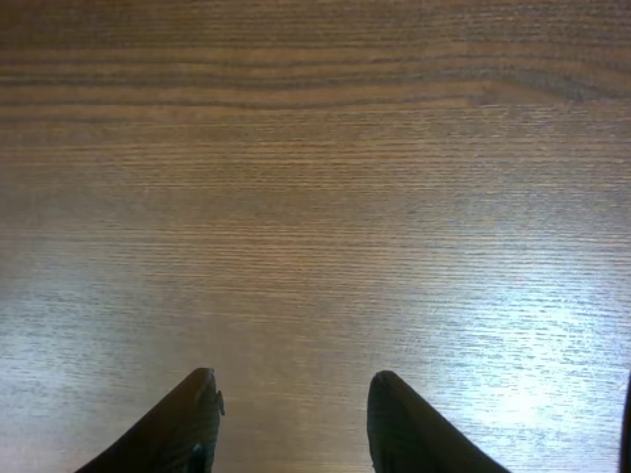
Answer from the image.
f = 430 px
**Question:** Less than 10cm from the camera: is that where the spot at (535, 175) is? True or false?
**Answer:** false

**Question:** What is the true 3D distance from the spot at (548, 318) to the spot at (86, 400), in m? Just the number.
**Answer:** 0.297

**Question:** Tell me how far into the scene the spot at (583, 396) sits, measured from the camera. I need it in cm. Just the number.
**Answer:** 25.5

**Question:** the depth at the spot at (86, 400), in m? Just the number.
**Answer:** 0.283

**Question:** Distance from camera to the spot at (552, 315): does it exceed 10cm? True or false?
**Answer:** true

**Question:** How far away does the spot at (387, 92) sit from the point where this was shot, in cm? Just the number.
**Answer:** 21.1

